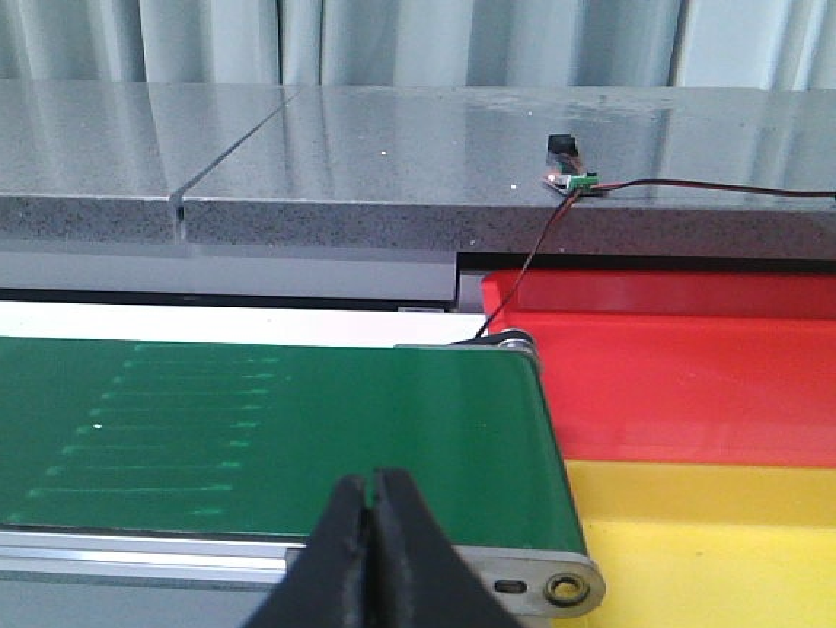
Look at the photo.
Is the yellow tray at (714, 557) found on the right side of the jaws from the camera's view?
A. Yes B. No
A. Yes
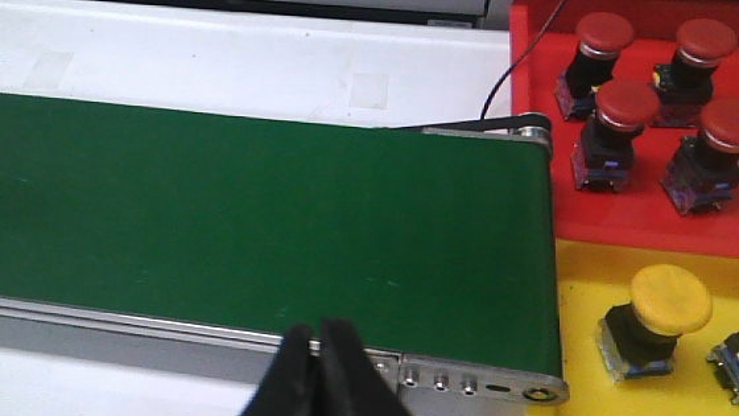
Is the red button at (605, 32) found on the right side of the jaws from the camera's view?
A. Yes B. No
A. Yes
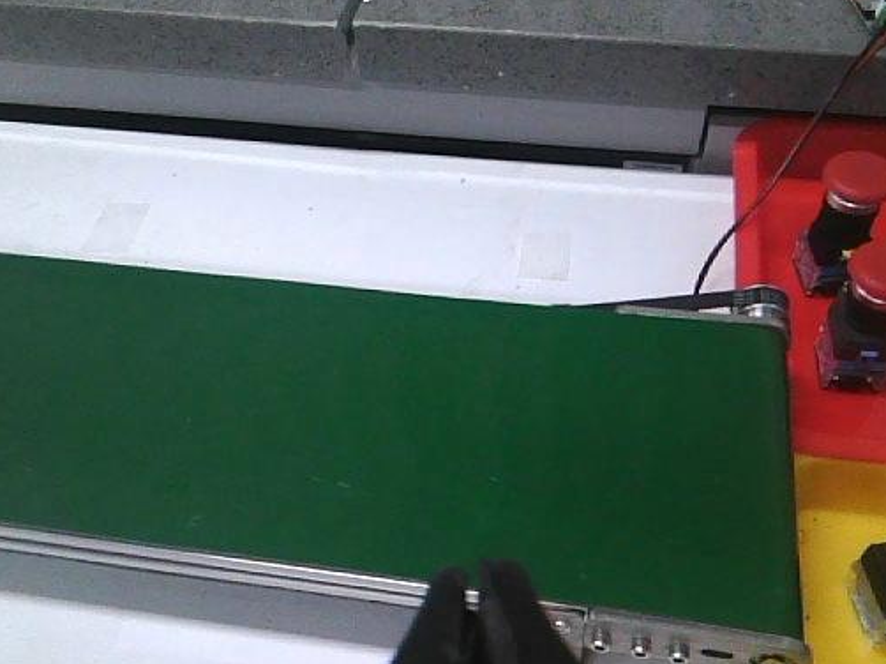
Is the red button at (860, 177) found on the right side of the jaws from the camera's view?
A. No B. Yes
B. Yes
